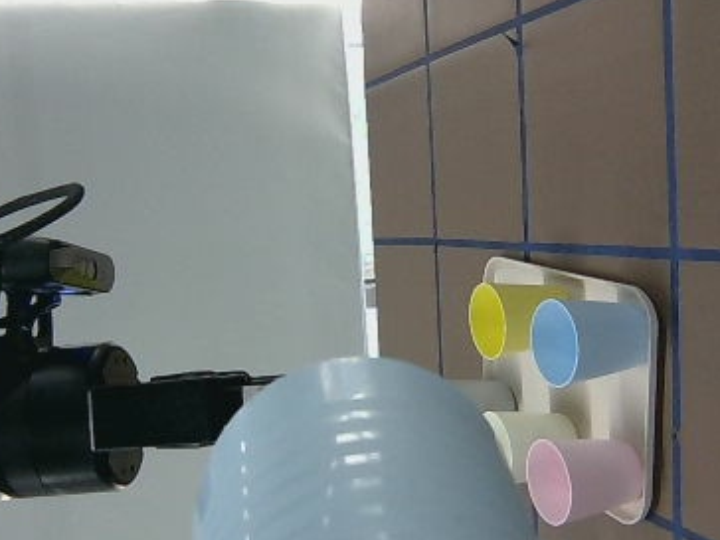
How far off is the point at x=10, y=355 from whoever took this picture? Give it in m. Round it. 0.42 metres from the camera.
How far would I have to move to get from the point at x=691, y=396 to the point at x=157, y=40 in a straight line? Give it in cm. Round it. About 171 centimetres apart.
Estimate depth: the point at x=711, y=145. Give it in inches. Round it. Its depth is about 28 inches.
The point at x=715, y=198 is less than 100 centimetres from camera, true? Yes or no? yes
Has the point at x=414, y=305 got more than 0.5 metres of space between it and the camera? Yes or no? yes
